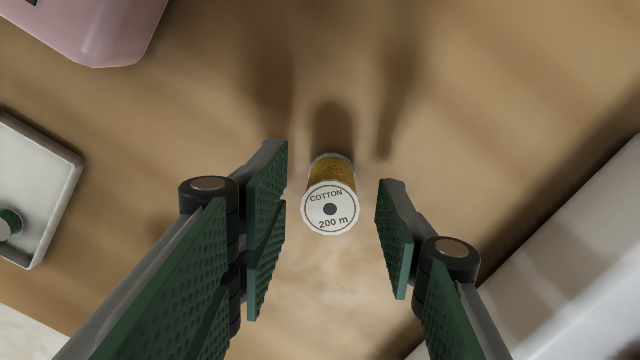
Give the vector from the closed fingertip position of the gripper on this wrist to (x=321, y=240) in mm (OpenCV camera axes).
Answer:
(-4, 26, 77)

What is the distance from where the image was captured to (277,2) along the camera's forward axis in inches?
7.91

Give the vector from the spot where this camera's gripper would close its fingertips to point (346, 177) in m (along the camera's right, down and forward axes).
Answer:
(0.009, -0.019, 0.018)

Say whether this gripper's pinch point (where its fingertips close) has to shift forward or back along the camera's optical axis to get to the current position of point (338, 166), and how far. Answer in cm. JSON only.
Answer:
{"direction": "forward", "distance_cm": 3.1}

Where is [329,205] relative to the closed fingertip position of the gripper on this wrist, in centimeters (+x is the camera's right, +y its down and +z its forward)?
(0.0, -0.4, 0.7)

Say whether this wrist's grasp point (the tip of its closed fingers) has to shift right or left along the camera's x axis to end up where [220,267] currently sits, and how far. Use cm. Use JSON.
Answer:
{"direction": "left", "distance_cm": 3.7}

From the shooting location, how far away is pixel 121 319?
0.203 ft

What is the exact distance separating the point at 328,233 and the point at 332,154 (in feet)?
0.19

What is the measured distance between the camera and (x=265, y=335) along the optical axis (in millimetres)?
284

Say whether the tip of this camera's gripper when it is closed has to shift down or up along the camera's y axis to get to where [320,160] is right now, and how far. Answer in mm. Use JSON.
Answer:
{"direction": "up", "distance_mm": 29}

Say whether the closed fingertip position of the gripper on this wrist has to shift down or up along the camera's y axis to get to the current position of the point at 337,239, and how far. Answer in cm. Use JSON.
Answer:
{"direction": "down", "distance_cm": 2.5}

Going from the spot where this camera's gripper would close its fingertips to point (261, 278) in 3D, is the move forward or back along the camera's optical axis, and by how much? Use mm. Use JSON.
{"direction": "back", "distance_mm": 30}

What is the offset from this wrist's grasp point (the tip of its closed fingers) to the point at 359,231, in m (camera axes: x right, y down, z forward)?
(0.023, 0.019, 0.073)

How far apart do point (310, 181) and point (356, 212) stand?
1.27 inches

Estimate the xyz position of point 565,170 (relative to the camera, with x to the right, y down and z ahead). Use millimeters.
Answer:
(157, -6, 226)

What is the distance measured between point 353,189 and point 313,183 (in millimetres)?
22

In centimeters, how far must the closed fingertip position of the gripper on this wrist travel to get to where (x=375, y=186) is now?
7.0

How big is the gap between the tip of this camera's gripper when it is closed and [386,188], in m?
0.03

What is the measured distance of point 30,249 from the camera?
0.868 feet

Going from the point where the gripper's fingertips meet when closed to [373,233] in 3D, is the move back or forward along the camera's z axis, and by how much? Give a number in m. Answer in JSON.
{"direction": "forward", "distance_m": 0.073}
